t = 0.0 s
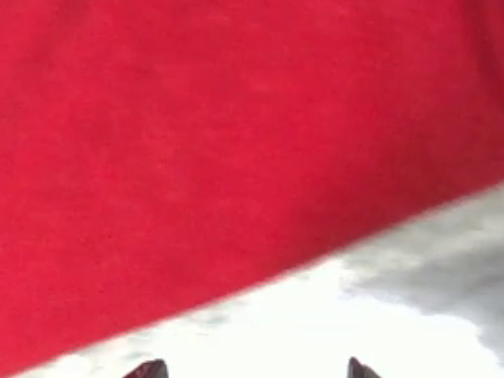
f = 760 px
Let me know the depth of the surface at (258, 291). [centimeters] 18.9 cm
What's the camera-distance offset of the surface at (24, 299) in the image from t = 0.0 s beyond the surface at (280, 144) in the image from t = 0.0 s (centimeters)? 4.6 cm
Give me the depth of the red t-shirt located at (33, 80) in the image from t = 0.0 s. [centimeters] 20.6 cm
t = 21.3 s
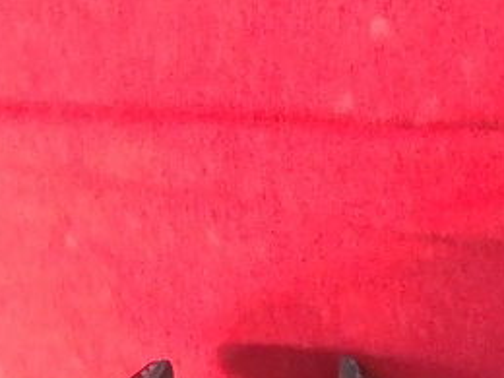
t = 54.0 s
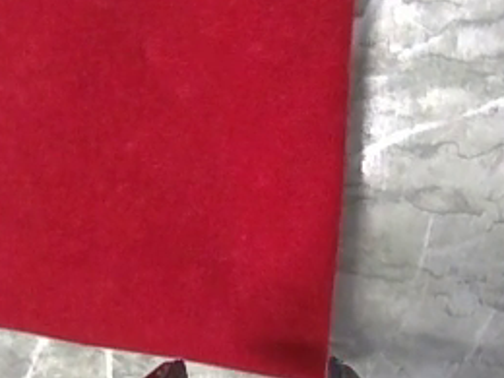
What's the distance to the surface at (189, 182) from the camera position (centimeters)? 17.3 cm
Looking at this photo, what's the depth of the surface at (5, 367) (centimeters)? 21.4 cm
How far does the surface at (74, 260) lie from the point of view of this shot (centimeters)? 19.0 cm
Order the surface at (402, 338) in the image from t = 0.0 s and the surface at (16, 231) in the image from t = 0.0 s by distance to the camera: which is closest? The surface at (402, 338) in the image from t = 0.0 s
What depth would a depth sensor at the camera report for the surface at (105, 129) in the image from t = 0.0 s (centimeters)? 19.8 cm
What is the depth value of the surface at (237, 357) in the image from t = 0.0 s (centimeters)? 19.6 cm
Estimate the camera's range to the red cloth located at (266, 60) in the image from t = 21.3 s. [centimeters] 14.5 cm
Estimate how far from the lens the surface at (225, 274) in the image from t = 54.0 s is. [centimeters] 17.4 cm
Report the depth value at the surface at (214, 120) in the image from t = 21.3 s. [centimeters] 15.2 cm
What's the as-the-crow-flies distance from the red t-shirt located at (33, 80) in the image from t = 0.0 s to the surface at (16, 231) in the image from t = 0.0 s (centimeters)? 4.3 cm
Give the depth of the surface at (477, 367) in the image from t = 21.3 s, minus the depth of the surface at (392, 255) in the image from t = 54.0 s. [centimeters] -2.8 cm
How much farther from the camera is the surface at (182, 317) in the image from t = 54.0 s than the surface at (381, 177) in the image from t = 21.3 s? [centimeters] 4.5 cm
